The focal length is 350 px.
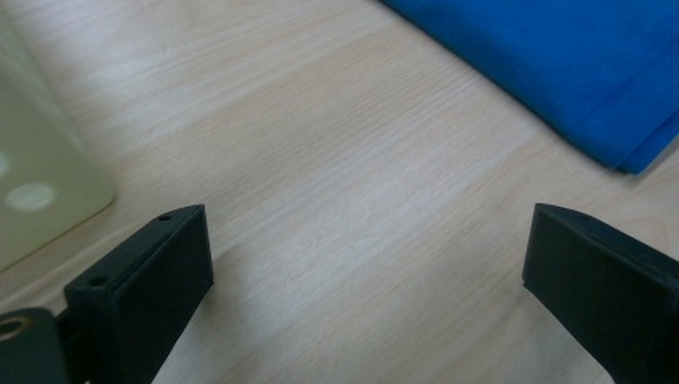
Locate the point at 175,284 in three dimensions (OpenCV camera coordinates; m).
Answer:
(-0.034, 0.019, 0.071)

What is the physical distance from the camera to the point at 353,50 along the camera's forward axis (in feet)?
0.493

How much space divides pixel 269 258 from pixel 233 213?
20 millimetres

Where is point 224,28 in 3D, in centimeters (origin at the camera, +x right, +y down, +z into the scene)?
(-5.2, -7.4, 15.6)

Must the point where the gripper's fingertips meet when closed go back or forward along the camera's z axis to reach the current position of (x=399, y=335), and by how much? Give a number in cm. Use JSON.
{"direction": "back", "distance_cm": 1.7}

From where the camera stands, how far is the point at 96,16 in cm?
15.8

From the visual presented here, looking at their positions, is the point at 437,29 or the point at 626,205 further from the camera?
the point at 437,29

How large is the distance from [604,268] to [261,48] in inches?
5.56

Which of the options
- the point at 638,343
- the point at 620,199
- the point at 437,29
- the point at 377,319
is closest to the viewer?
the point at 638,343

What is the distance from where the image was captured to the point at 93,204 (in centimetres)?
10.6

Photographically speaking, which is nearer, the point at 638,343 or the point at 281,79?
the point at 638,343

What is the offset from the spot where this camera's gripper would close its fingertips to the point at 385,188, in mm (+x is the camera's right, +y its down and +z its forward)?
(6, -9, 5)

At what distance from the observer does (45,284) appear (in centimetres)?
10.0

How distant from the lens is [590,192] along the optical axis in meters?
0.119

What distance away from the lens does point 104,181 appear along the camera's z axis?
105 mm

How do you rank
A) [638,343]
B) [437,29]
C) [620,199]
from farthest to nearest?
[437,29], [620,199], [638,343]

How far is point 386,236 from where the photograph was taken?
0.110m

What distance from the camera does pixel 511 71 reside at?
0.454 feet

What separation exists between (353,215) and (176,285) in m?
0.058

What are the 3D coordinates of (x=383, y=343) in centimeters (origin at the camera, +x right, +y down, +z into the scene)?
(1.2, 4.1, 9.5)

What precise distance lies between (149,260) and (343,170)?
0.234 ft

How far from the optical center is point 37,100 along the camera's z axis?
84mm

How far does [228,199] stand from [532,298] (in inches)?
3.89

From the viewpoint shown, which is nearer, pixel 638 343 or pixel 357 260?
pixel 638 343

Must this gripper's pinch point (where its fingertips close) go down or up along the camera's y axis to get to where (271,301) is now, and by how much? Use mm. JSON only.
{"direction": "down", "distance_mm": 24}

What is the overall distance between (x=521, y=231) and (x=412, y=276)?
40mm

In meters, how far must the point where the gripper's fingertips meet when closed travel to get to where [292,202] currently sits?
0.025
